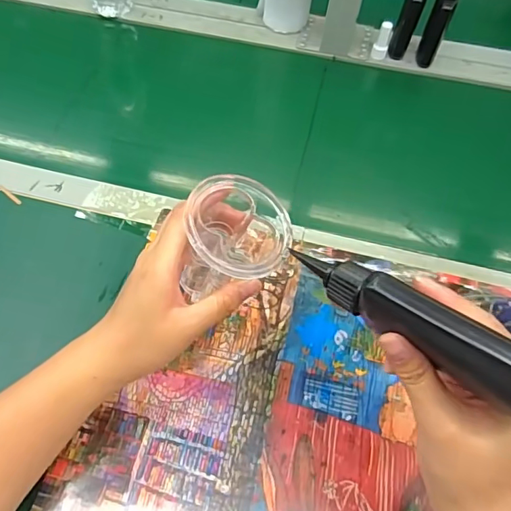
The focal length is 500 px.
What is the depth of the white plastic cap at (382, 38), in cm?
67.4
